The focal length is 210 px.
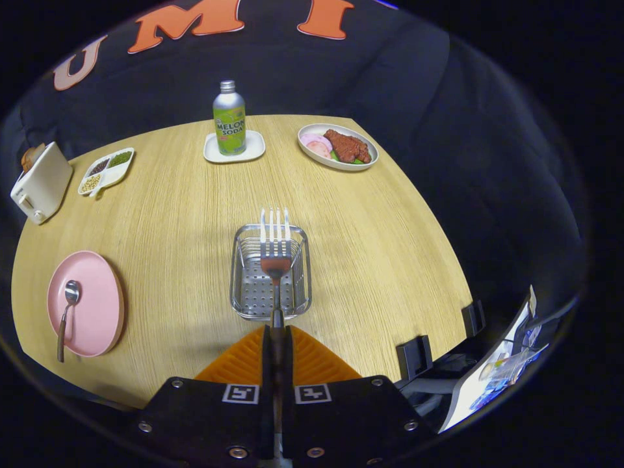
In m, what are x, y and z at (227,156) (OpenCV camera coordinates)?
(-0.178, -0.198, 0.414)

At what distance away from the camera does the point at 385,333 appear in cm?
26.3

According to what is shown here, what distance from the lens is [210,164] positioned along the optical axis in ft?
1.309

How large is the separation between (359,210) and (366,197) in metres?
0.043

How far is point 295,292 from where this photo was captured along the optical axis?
0.820 feet

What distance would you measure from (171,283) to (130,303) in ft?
0.267

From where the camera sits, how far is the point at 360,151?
461 millimetres

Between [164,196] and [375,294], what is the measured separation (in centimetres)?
41.9

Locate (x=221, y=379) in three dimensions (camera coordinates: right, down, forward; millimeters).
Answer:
(-37, 74, 66)

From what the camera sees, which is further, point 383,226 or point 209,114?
point 209,114

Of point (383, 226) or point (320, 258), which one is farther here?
point (383, 226)

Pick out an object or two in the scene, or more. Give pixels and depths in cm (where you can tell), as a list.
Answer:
- divided snack dish [107,170]: 31.7 cm
- spoon [72,292]
- green soda bottle [229,120]: 32.8 cm
- wire cutlery holder [246,293]
- toaster [40,184]
- metal fork [275,243]

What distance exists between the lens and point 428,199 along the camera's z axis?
76.9 cm

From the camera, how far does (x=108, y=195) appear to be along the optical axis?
0.986 feet

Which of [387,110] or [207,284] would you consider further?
[387,110]

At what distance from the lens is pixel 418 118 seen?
603mm

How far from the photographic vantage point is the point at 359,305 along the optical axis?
0.924ft

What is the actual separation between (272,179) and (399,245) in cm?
27.3
